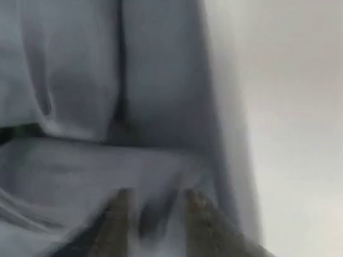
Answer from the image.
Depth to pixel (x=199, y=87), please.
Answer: Close to 21.2 cm.
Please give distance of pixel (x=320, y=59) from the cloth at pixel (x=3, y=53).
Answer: About 15.5 cm, straight-line.
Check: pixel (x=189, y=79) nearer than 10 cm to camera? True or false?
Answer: false
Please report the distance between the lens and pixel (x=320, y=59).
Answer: Somewhere near 18.6 cm.
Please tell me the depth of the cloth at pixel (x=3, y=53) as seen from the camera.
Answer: Its depth is about 24.2 cm.
